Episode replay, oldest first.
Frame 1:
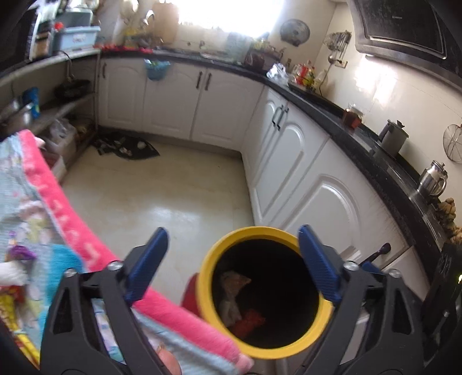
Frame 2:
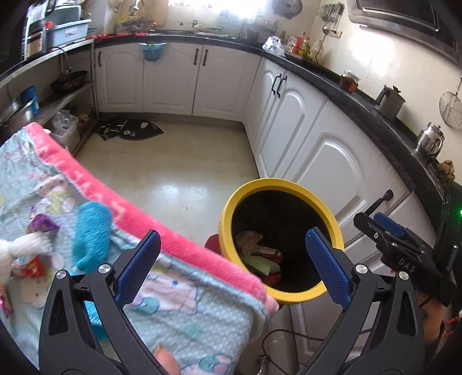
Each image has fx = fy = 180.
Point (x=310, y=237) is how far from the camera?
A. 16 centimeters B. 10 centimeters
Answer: B
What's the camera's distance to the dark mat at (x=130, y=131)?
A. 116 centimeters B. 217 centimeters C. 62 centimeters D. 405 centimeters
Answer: A
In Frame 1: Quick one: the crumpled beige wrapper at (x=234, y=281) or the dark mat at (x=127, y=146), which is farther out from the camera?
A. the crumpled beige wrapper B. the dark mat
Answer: B
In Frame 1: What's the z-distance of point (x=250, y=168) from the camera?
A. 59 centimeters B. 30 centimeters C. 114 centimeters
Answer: C
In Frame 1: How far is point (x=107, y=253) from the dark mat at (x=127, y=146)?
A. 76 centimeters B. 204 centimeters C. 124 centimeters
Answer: C
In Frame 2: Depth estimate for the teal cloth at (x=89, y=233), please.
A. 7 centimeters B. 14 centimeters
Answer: B
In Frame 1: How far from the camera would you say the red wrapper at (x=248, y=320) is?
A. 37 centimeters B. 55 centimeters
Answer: A
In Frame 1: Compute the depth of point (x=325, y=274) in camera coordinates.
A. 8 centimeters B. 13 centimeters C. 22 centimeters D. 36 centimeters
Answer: A
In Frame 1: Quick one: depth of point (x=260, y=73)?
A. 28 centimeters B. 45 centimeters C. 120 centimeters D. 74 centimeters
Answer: C
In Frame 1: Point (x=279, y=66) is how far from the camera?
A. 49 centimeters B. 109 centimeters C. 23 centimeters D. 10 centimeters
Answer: B
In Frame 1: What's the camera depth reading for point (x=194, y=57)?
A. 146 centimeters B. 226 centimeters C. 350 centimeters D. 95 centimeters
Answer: D
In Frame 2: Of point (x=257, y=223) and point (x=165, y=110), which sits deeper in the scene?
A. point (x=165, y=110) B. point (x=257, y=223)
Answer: A
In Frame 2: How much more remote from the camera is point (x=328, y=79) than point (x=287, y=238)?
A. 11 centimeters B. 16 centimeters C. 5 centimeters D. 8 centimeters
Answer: A
